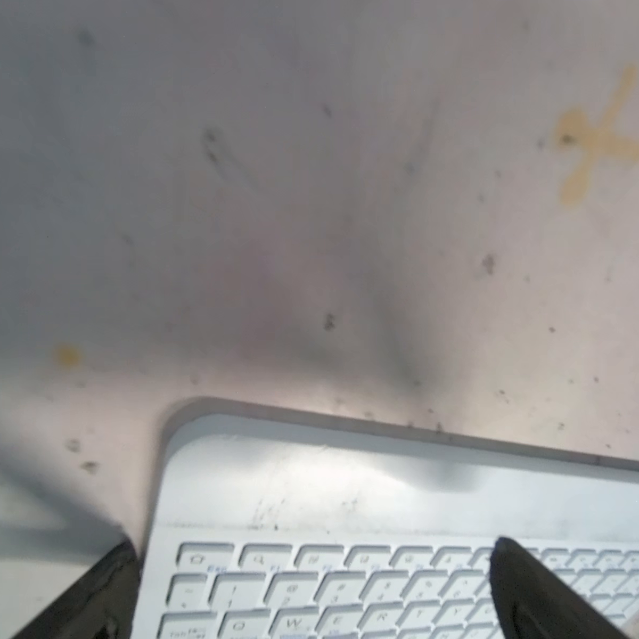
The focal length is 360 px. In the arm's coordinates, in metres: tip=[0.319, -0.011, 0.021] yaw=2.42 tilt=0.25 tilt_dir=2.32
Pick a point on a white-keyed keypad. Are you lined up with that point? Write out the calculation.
White-keyed keypad: at (242, 591)
Where the gripper would land: (310, 522)
Error right in the picture ~ -0.021 m
Error up in the picture ~ -0.023 m
Picture right, in the arm's axes = (cos(yaw), sin(yaw)) = (cos(2.42), sin(2.42)) = (-0.751, 0.661)
Picture up, in the arm's axes = (-sin(yaw), cos(yaw)) = (-0.661, -0.751)
Move = error right * picture right + error up * picture up = -0.021 * (-0.751, 0.661) + (-0.023) * (-0.661, -0.751) = (0.031, 0.003) m
New position = tip + move = (0.319, -0.011) + (0.031, 0.003) = (0.350, -0.008) m
Length of the move = sqrt(0.031**2 + 0.003**2) = 0.031 m
Lined up (within 0.02 m)? 0.031 >= 0.02, so no
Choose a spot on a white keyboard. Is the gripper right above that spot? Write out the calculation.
White keyboard: at (334, 531)
Where the gripper would land: (310, 522)
Error right in the picture ~ 0.007 m
Error up in the picture ~ -0.006 m
Picture right, in the arm's axes = (cos(yaw), sin(yaw)) = (cos(2.42), sin(2.42)) = (-0.751, 0.661)
Picture up, in the arm's axes = (-sin(yaw), cos(yaw)) = (-0.661, -0.751)
Move = error right * picture right + error up * picture up = 0.007 * (-0.751, 0.661) + (-0.006) * (-0.661, -0.751) = (-0.001, 0.009) m
New position = tip + move = (0.319, -0.011) + (-0.001, 0.009) = (0.318, -0.002) m
Length of the move = sqrt((-0.001)**2 + 0.009**2) = 0.009 m
Lined up (within 0.02 m)? 0.009 < 0.02, so yes
